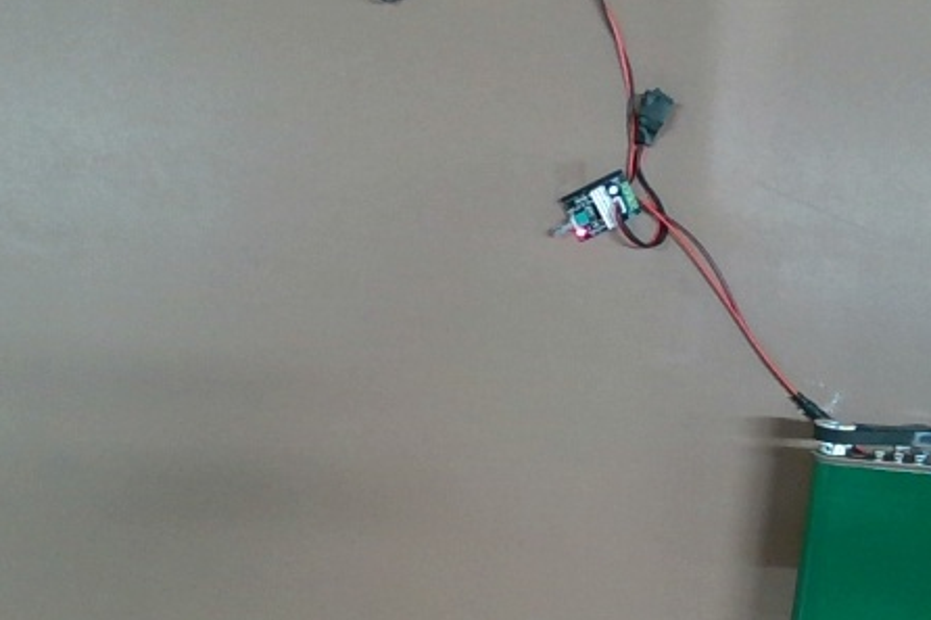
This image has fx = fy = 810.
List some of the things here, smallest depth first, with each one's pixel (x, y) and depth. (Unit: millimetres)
- black connector: [654, 107], 573 mm
- small circuit board: [598, 207], 584 mm

